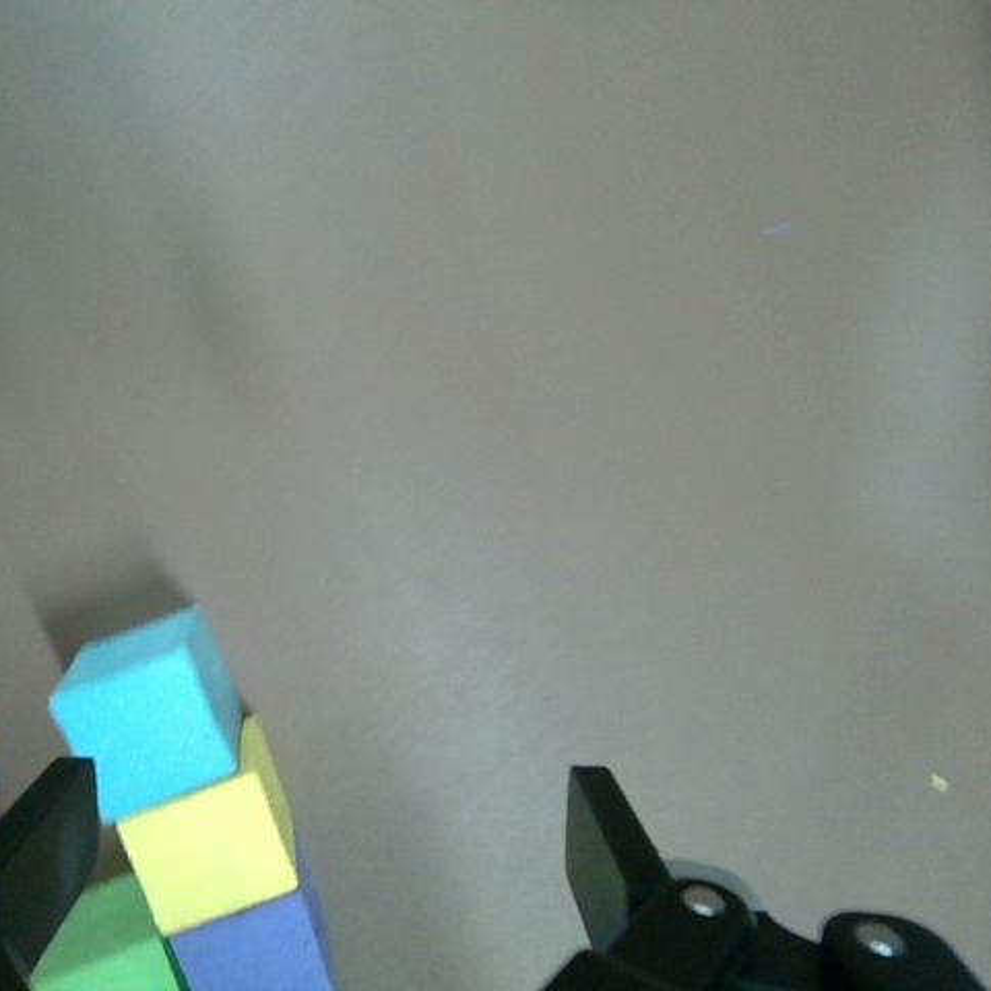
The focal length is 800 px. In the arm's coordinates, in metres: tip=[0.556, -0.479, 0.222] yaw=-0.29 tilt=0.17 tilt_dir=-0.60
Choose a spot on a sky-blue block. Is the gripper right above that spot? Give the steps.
Sky-blue block: pixel (145, 702)
Spot straight below the gripper: (285, 570)
Offset right in the picture ≈ -0.059 m
Offset up in the picture ≈ -0.035 m
Picture right, in the arm's axes = (cos(yaw), sin(yaw)) = (cos(-0.29), sin(-0.29)) = (0.958, -0.286)
Picture up, in the arm's axes = (-sin(yaw), cos(yaw)) = (0.286, 0.958)
Move = offset right × picture right + offset up × picture up = -0.059 × (0.958, -0.286) + (-0.035) × (0.286, 0.958) = (-0.067, -0.017) m
Target = tip + move = (0.556, -0.479) + (-0.067, -0.017) = (0.489, -0.496) m
Length of the move = √((-0.067)² + (-0.017)²) = 0.069 m
Lined up (within 0.02 m)? 0.069 ≥ 0.02, so no
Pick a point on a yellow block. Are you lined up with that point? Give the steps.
Yellow block: pixel (209, 851)
Spot straight below the gripper: (285, 570)
Offset right in the picture ≈ -0.038 m
Offset up in the picture ≈ -0.102 m
Picture right, in the arm's axes = (cos(yaw), sin(yaw)) = (cos(-0.29), sin(-0.29)) = (0.958, -0.286)
Picture up, in the arm's axes = (-sin(yaw), cos(yaw)) = (0.286, 0.958)
Move = offset right × picture right + offset up × picture up = -0.038 × (0.958, -0.286) + (-0.102) × (0.286, 0.958) = (-0.066, -0.087) m
Target = tip + move = (0.556, -0.479) + (-0.066, -0.087) = (0.490, -0.566) m
Length of the move = √((-0.066)² + (-0.087)²) = 0.109 m
Lined up (within 0.02 m)? 0.109 ≥ 0.02, so no
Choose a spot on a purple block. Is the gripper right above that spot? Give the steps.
Purple block: pixel (269, 948)
Spot straight below the gripper: (285, 570)
Offset right in the picture ≈ -0.016 m
Offset up in the picture ≈ -0.152 m
Picture right, in the arm's axes = (cos(yaw), sin(yaw)) = (cos(-0.29), sin(-0.29)) = (0.958, -0.286)
Picture up, in the arm's axes = (-sin(yaw), cos(yaw)) = (0.286, 0.958)
Move = offset right × picture right + offset up × picture up = -0.016 × (0.958, -0.286) + (-0.152) × (0.286, 0.958) = (-0.059, -0.141) m
Target = tip + move = (0.556, -0.479) + (-0.059, -0.141) = (0.497, -0.620) m
Length of the move = √((-0.059)² + (-0.141)²) = 0.153 m
Lined up (within 0.02 m)? 0.153 ≥ 0.02, so no
